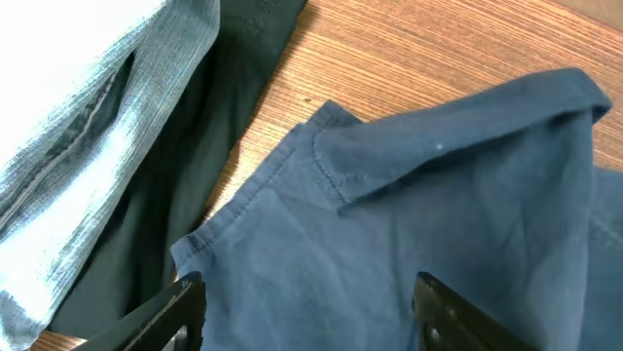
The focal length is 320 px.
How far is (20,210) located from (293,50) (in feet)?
0.580

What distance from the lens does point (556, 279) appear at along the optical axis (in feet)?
0.656

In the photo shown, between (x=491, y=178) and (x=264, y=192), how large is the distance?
0.154m

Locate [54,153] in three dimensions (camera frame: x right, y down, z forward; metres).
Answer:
(-0.118, -0.010, 0.143)

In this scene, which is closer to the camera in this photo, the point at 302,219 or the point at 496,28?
the point at 302,219

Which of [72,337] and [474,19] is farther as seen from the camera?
[474,19]

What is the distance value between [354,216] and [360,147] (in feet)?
0.148

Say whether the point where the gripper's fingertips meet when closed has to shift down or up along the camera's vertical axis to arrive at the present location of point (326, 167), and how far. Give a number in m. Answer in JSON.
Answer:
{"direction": "up", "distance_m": 0.040}

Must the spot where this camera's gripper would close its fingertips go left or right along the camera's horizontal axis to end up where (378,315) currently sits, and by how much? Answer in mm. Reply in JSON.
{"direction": "right", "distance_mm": 42}

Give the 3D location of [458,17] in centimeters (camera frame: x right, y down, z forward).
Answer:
(10.9, -11.8, 23.3)

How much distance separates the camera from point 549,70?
229mm

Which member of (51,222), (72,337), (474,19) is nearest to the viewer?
(51,222)

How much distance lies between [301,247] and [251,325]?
0.183 feet

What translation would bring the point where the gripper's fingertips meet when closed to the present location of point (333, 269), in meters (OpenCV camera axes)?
(0.014, 0.025, 0.105)

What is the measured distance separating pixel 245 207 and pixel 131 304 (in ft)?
0.266

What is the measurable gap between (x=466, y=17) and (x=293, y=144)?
16.2 centimetres

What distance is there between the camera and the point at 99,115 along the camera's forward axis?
14.7 cm

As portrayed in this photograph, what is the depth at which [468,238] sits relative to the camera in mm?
209

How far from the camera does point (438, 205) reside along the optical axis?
21.2cm

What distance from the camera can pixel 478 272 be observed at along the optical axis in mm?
206

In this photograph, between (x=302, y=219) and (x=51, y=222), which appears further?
(x=302, y=219)

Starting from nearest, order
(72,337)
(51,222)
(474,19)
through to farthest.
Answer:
(51,222), (72,337), (474,19)

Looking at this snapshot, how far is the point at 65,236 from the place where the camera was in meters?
0.151

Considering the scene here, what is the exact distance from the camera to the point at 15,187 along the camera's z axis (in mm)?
134

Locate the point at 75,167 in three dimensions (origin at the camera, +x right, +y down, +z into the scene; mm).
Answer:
(-113, -4, 149)

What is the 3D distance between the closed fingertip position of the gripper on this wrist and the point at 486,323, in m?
0.048

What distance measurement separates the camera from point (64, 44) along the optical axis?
12.7cm
